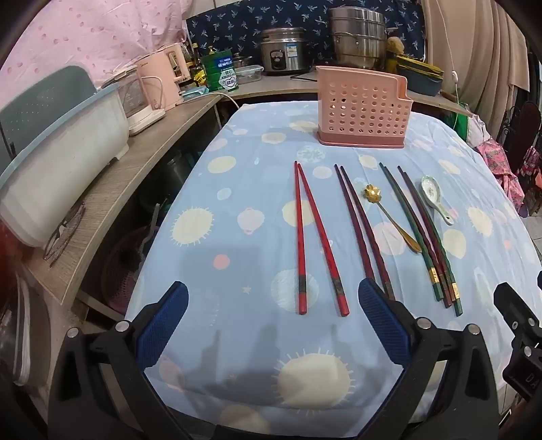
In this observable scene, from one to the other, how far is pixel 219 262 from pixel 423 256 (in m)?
0.239

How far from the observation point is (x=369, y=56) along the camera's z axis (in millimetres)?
618

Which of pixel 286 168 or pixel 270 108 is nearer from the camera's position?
pixel 286 168

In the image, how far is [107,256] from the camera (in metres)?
0.512

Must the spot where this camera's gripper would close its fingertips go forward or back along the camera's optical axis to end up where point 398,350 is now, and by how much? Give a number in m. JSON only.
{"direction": "back", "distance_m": 0.070}

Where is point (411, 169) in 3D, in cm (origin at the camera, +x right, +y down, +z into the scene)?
(24.1, -8.7, 29.5)

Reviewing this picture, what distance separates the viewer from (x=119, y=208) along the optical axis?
0.270 metres

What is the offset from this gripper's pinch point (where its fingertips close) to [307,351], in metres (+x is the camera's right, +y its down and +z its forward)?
(0.032, 0.081, 0.025)

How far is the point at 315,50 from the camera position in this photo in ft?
3.012

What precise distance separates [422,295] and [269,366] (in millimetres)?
169

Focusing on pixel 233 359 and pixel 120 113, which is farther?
pixel 120 113

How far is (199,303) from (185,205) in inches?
6.28

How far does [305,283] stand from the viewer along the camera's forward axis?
0.197m

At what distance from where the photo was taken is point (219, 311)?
7.47 inches

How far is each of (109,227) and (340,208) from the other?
1.107ft

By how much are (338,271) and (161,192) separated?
0.601 m

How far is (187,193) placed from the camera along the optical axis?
31.8cm

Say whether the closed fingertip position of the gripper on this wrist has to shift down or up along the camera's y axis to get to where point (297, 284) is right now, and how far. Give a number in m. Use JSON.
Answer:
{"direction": "down", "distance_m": 0.030}

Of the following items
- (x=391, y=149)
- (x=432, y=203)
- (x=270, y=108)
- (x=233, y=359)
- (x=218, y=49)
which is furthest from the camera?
(x=218, y=49)

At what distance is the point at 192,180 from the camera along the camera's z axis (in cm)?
34.1

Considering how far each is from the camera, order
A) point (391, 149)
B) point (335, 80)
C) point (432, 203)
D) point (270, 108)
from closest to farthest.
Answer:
point (432, 203), point (335, 80), point (391, 149), point (270, 108)

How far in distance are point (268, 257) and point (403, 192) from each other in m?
0.218

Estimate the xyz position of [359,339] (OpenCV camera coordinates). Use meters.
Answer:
(0.080, 0.109, 0.155)

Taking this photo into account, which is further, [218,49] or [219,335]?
[218,49]

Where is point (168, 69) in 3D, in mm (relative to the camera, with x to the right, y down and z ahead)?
(-363, -531, 525)

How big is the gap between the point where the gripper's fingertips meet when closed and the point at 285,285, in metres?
0.079

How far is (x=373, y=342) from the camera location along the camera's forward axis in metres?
0.150
